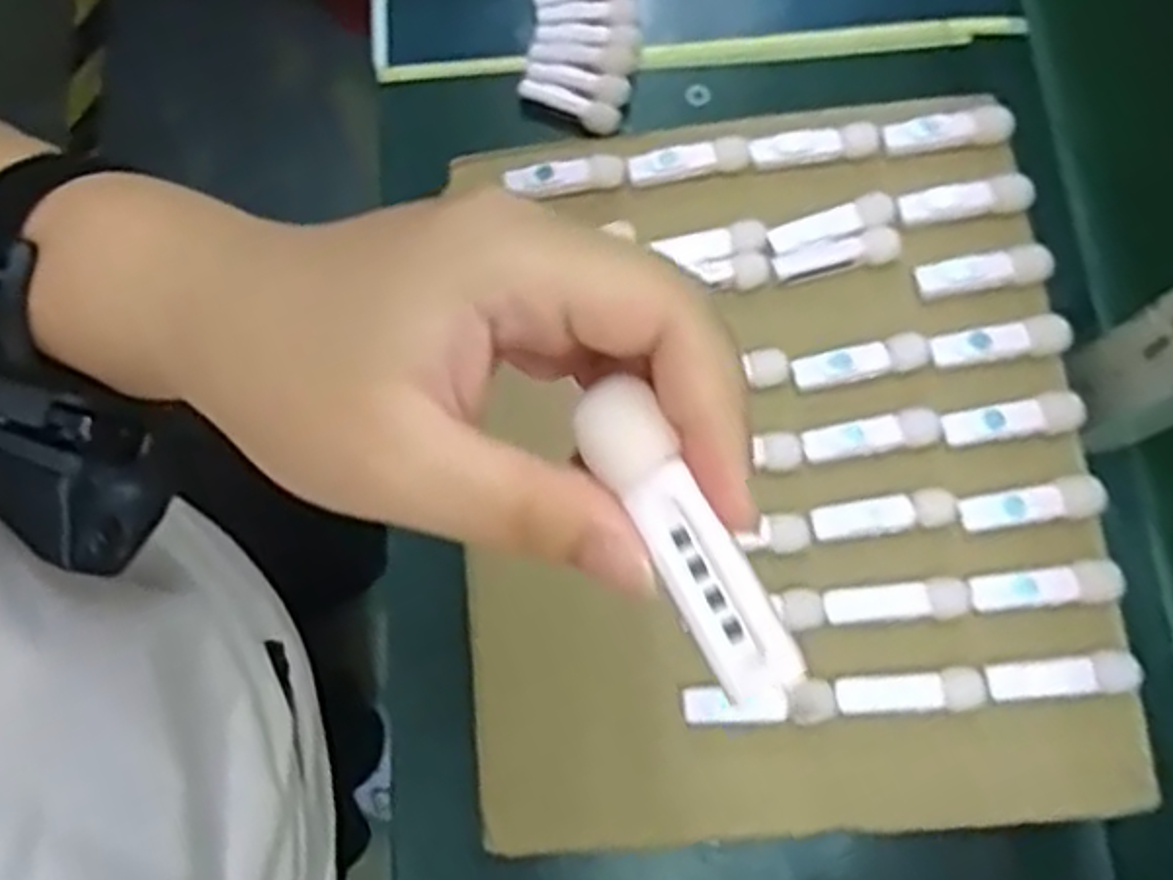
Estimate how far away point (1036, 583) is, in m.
0.516
